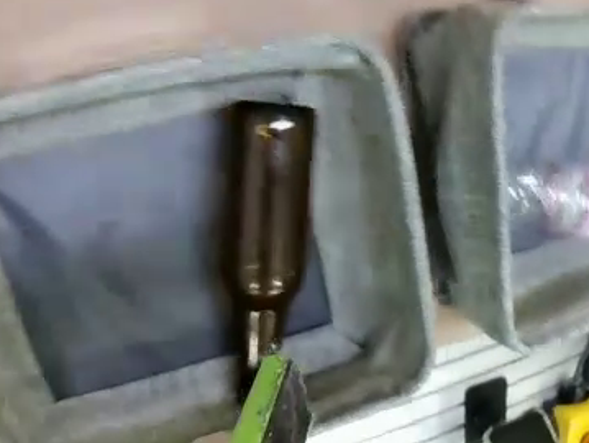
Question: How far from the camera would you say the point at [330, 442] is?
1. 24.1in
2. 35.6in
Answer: 1

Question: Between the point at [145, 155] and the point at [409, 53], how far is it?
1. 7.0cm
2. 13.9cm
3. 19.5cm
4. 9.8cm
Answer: 3

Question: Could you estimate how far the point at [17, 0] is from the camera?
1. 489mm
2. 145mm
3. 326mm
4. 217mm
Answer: 3

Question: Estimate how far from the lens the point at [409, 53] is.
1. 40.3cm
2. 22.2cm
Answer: 1

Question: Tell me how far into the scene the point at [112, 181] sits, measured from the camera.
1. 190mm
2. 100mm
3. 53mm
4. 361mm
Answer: 4

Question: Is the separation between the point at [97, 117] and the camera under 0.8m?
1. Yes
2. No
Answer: 1

